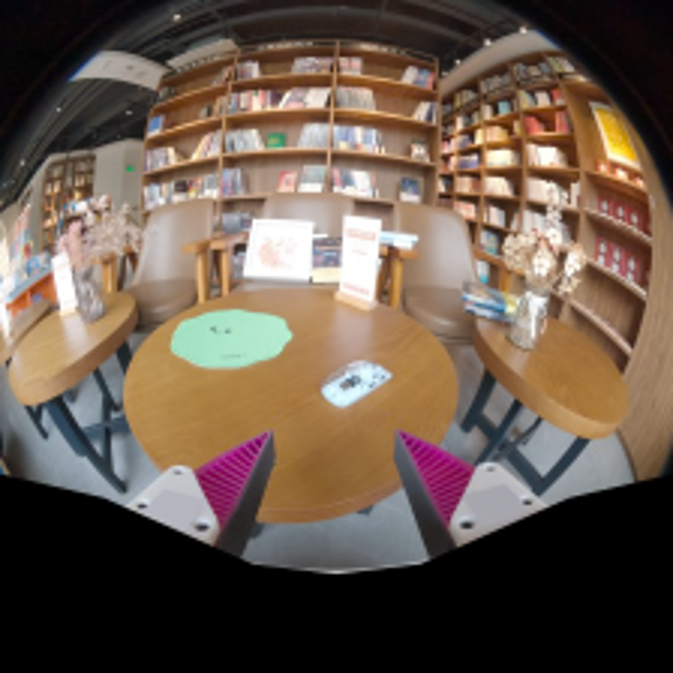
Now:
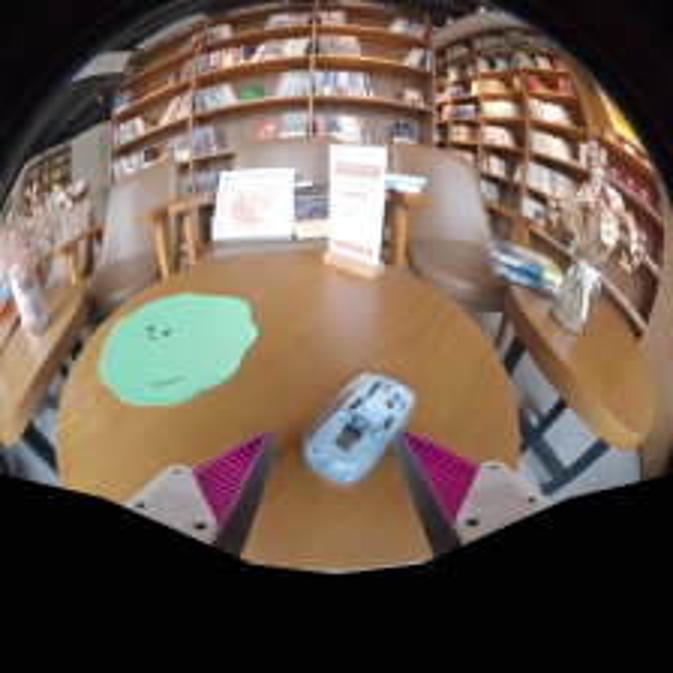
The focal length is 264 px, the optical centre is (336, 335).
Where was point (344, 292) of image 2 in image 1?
[348, 318]
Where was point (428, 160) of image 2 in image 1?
[424, 218]
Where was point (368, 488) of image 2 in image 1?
[355, 409]
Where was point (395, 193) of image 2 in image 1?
[392, 249]
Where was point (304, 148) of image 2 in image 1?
[322, 204]
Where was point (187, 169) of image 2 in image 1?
[216, 208]
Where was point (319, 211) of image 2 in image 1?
[333, 260]
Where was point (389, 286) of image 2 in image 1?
[380, 317]
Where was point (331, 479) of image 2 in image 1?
[335, 403]
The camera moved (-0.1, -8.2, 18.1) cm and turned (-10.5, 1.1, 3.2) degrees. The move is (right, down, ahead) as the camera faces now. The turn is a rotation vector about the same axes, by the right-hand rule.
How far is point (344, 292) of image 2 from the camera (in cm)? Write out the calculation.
Match in image 1: (348, 318)
Lens distortion: small
Corrected for the turn = (348, 318) rotated by (10.5, -1.1, -3.2) degrees = (341, 268)
Parallax in y = 268 − 292 = -24 px
Pixels from centre = 268 − 335 = -67 px
Depth = (focal length × move down − pixels from centre × move ahead) ÷ parallax = (264 × (-8.2) − (-67) × 18.1) ÷ (-24) = (-2164.8 − (-1212.7)) ÷ (-24) = -952.1 ÷ (-24) = 39.7 cm
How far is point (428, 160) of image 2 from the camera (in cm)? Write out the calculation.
Match in image 1: (424, 218)
Lens distortion: too large to triangulate
Estimated depth ≈ 88.5 cm
